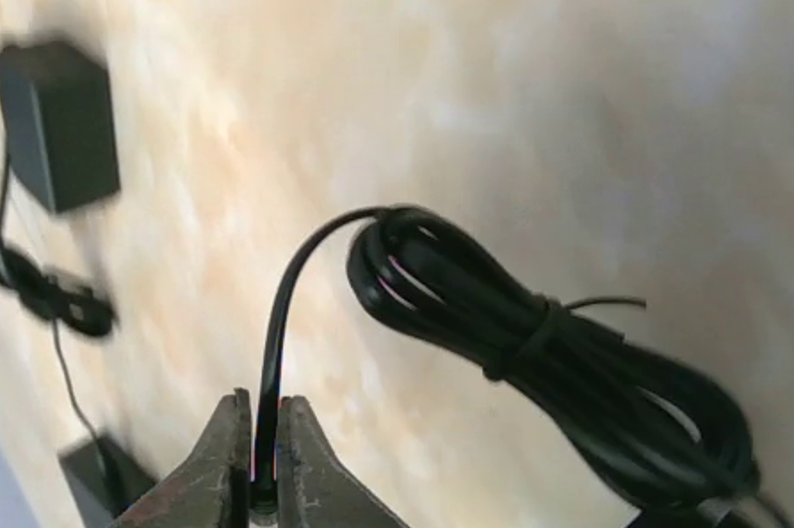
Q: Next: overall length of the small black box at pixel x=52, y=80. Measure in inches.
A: 2.1
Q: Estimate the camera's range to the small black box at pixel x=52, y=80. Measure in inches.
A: 9.0
